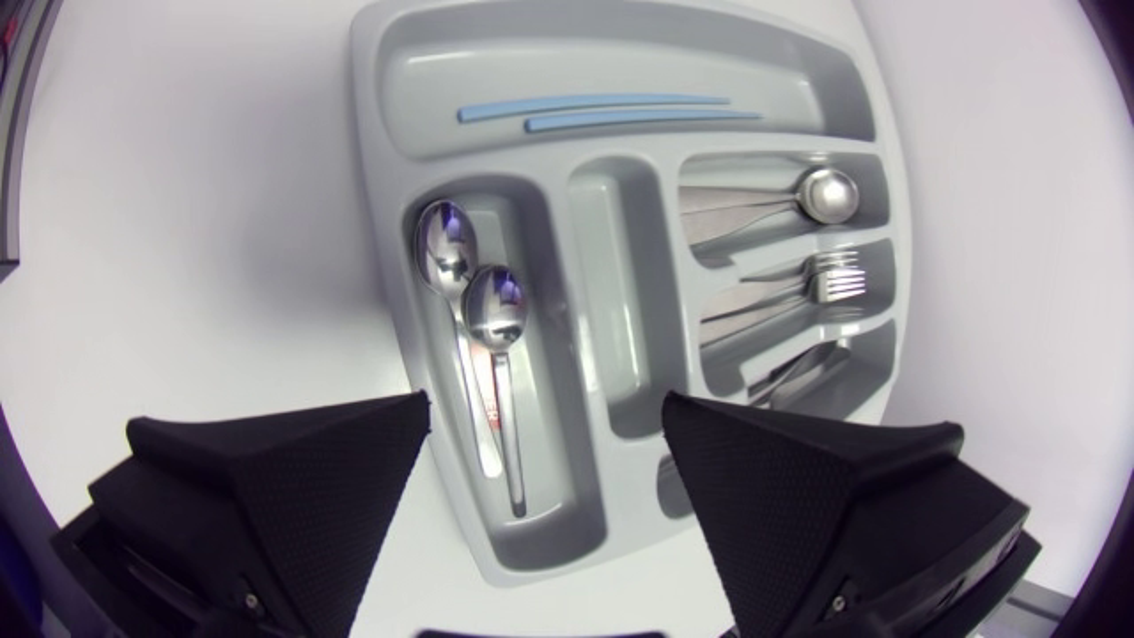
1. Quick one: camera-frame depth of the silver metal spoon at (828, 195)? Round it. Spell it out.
Twenty-five centimetres.
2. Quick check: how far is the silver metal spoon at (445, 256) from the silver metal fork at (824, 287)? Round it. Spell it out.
Twenty-eight centimetres.
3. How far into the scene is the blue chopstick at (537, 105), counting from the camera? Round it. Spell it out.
Eighteen centimetres.
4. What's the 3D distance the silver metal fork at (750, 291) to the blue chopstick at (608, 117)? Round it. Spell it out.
Fourteen centimetres.
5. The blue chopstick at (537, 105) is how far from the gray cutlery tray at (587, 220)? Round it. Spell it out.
Six centimetres.
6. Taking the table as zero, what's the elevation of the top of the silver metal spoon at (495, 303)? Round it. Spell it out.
Two centimetres.
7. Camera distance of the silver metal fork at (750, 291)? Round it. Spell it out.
Twenty-four centimetres.
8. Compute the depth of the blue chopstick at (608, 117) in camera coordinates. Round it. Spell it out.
Twenty centimetres.
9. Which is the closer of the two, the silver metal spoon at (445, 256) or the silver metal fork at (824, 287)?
The silver metal spoon.
